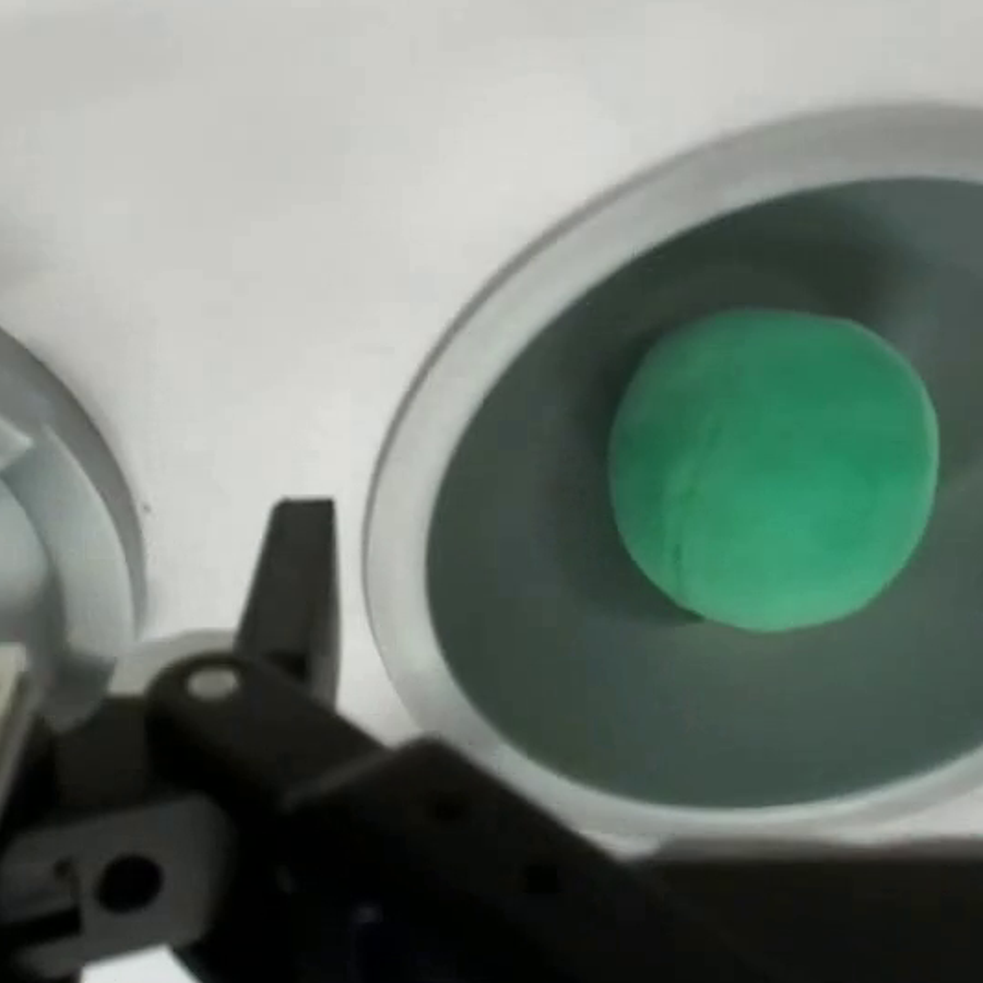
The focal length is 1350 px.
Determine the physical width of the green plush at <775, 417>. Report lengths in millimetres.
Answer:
About 63mm, judging by the image.
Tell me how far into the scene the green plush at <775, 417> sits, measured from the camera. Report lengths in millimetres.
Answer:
About 256mm from the camera.
